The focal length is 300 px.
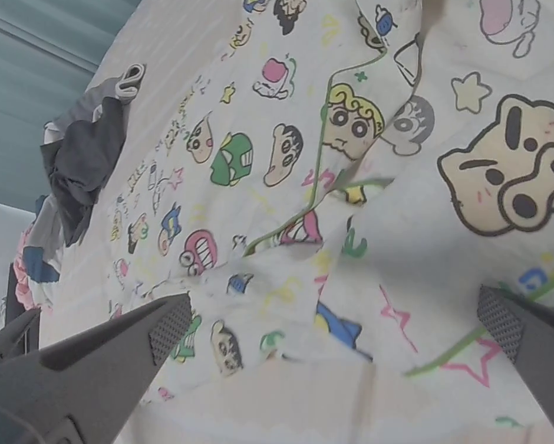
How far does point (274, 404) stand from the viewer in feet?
0.645

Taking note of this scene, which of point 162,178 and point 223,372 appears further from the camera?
point 162,178

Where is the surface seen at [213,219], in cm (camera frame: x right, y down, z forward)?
(-5.6, -0.1, 27.3)

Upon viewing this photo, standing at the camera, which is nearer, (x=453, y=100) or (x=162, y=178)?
(x=453, y=100)

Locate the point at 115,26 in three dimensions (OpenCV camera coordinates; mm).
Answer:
(-862, -917, 1263)

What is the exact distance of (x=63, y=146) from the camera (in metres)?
0.566

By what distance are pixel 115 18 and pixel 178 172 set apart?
57.69 inches

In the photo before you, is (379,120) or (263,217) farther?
(263,217)

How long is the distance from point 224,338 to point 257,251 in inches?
2.57

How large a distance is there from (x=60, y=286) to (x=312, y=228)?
880mm

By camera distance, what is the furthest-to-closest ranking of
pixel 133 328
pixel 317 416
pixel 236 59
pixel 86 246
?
pixel 86 246 > pixel 236 59 > pixel 317 416 > pixel 133 328

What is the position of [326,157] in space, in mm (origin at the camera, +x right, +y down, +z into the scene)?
(27, -35, 165)

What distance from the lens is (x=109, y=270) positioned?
47.2 cm

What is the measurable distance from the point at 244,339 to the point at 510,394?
149 millimetres

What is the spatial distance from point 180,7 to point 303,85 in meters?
0.555

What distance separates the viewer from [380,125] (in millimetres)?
157

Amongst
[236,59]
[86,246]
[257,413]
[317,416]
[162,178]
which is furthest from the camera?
[86,246]

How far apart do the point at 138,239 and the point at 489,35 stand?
43.1 cm

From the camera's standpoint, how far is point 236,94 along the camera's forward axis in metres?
0.278

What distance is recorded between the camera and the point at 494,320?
3.17 inches

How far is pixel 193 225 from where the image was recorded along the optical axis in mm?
293

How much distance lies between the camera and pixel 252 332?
0.637ft

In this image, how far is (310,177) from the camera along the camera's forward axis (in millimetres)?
191
